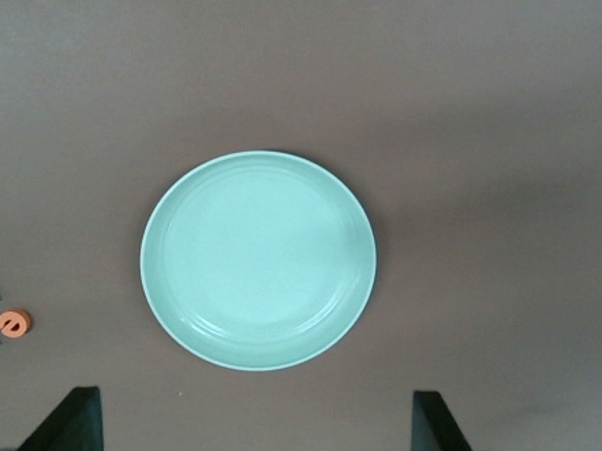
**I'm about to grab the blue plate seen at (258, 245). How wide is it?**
19.8 cm.

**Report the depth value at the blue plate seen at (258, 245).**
46.6 cm.

